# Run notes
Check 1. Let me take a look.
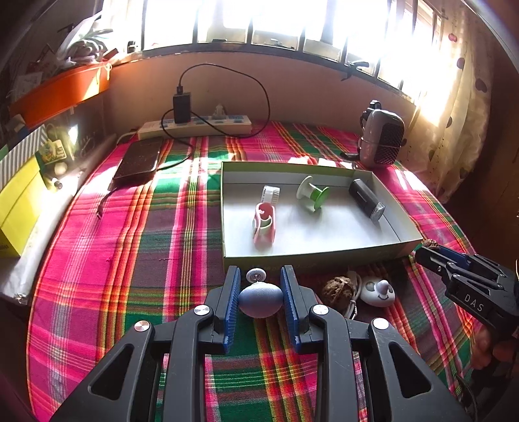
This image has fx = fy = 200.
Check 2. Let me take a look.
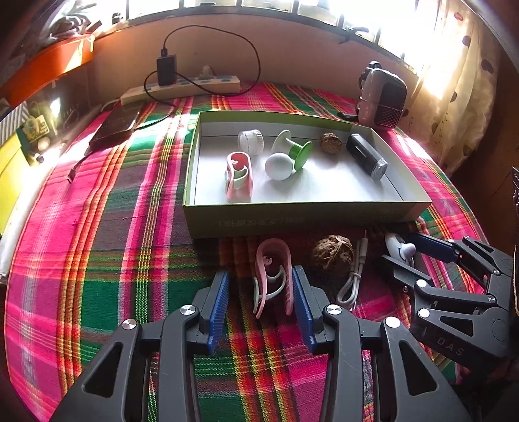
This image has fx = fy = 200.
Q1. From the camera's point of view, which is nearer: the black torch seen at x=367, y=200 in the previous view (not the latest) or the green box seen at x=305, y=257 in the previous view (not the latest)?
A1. The green box

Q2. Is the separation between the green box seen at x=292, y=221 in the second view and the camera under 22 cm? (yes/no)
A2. Yes

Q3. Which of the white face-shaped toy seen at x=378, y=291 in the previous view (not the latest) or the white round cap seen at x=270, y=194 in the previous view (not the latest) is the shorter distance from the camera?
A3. The white face-shaped toy

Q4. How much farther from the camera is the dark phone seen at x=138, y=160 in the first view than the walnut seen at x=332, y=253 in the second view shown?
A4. 16.8 cm

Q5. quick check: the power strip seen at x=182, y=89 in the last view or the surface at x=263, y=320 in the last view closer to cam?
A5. The surface at x=263, y=320 in the last view

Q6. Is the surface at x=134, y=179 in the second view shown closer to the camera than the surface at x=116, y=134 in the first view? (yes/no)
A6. Yes

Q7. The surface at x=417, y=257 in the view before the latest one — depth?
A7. 16.0 cm

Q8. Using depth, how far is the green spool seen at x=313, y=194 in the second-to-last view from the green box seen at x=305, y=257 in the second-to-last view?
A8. 11.0 cm

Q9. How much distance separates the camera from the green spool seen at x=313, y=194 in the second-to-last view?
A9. 24.5 cm

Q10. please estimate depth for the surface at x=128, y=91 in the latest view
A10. 30.1 cm

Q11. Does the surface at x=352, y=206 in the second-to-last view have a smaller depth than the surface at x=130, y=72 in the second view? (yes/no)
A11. Yes

